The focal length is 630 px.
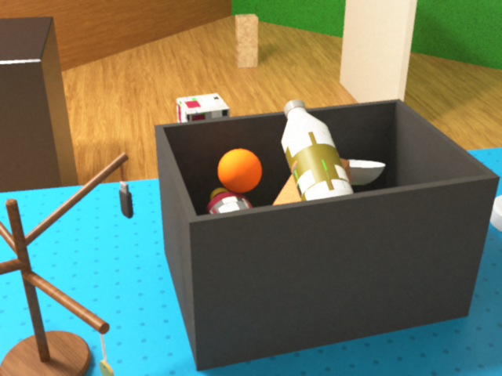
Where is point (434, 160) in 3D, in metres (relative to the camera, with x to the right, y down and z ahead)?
(0.257, -0.038, 0.876)

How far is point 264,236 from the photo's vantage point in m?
0.703

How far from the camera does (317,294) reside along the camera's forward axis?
2.519 feet

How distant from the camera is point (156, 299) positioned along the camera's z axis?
89.4 cm

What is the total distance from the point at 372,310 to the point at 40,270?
49.7 centimetres

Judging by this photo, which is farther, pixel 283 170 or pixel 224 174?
pixel 283 170

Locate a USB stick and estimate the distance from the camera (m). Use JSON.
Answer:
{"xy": [125, 200], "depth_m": 0.758}

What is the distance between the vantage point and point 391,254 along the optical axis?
0.770m

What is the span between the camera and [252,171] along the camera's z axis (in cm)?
84.6

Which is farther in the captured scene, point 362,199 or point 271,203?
point 271,203

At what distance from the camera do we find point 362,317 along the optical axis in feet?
2.657

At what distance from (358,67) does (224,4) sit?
1.931 m

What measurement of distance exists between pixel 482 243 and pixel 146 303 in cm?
46.1

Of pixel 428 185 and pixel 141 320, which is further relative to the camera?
pixel 141 320

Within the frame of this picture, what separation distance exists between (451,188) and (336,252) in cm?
15.6

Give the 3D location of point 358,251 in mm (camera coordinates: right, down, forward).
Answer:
(129, 77, 753)

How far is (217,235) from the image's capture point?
0.684m

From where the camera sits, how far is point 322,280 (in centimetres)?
76.0
